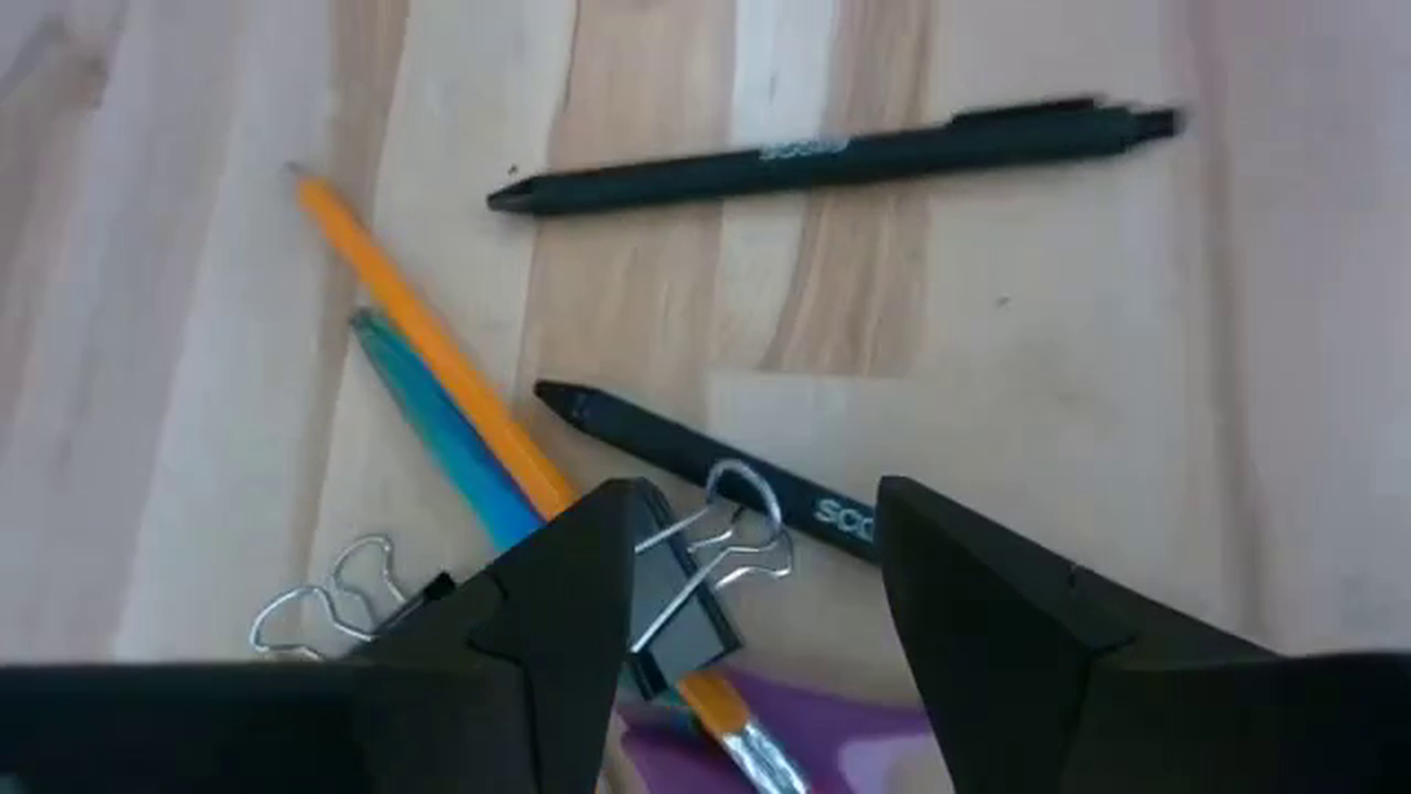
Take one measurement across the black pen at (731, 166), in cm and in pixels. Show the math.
Physical span ≈ 14.7 cm
Opposite edges: (489, 194), (1179, 117)
Span in pixels = √((1179 - 489)² + (194 - 117)²) = 694 px
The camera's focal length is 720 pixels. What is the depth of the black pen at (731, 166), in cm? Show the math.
Distance = focal length × physical span / span in pixels = 720 × 14.7 / 694 = 15.3 cm
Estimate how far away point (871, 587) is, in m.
0.141
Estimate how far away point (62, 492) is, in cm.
17.6
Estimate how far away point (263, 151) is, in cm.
18.5
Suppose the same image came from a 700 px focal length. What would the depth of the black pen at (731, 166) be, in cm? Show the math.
Distance = focal length × physical span / span in pixels = 700 × 14.7 / 694 = 14.8 cm
